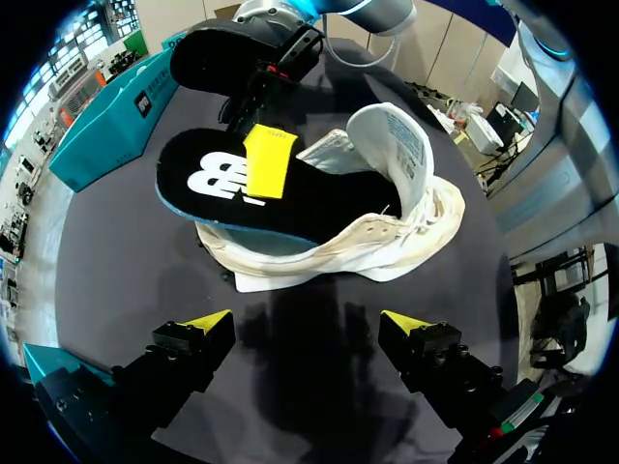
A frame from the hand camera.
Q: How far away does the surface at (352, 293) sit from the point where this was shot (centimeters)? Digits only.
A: 21.1
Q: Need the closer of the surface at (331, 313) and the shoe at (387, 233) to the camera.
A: shoe at (387, 233)
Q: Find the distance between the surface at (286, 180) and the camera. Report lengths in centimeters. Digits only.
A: 12.3
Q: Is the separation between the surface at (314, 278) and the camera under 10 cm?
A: no
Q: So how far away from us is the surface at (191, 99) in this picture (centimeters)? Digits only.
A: 35.6
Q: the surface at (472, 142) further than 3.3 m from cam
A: no
